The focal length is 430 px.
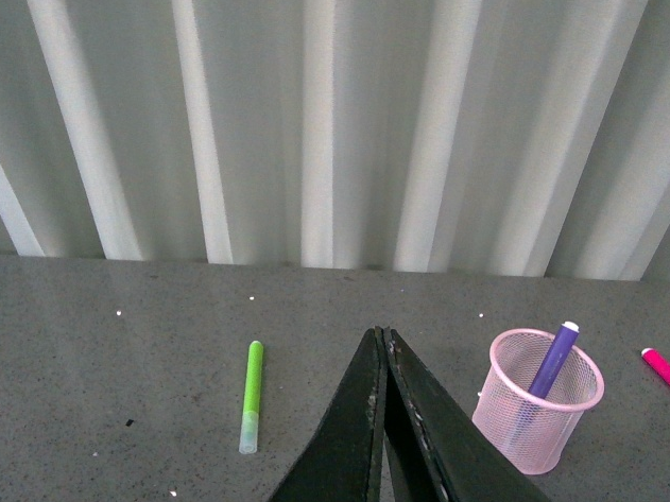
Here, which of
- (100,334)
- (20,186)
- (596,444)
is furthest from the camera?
(20,186)

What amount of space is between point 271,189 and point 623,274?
58.0 cm

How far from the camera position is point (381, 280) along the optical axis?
0.632 meters

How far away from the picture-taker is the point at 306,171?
1.914 ft

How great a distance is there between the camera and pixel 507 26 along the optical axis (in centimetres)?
50.1

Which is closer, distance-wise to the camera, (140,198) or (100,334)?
(100,334)

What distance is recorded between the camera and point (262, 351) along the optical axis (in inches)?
19.05

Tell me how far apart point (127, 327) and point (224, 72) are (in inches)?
12.94

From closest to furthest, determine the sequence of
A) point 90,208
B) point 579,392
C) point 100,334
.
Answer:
point 579,392 → point 100,334 → point 90,208

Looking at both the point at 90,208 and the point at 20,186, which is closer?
the point at 20,186

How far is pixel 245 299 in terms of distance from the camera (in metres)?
0.578

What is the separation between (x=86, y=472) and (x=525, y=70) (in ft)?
2.101

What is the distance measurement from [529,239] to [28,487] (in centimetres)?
64.9

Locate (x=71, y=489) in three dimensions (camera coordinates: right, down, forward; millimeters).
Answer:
(-216, 196, 343)

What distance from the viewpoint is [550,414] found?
12.87 inches

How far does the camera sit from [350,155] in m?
0.557

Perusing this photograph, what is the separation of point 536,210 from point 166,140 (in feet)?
1.752

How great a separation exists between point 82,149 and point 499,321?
59.0 cm

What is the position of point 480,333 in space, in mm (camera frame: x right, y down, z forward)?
(187, 106, 540)

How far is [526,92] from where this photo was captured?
54.7 cm

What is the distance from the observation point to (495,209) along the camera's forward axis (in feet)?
2.109

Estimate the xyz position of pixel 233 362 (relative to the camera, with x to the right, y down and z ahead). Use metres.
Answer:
(-0.114, 0.125, 0.474)
